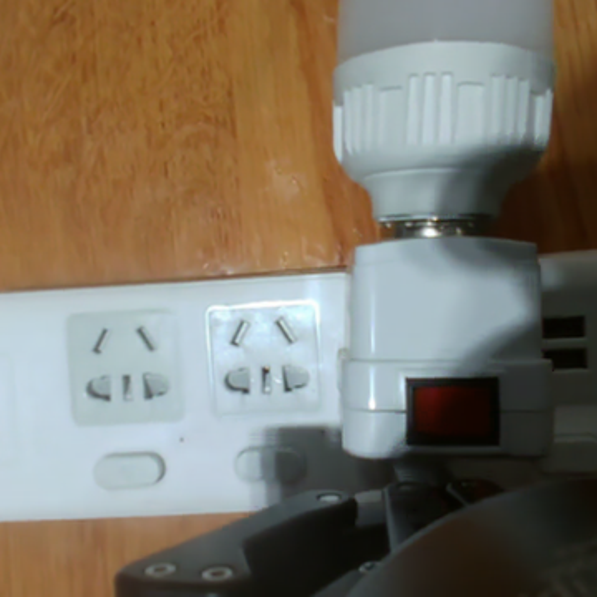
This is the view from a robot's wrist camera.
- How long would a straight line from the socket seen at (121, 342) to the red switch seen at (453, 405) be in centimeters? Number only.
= 10.9
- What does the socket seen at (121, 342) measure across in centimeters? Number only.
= 3.2
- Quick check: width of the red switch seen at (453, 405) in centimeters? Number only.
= 1.8
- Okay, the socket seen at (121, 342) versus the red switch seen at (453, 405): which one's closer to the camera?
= red switch
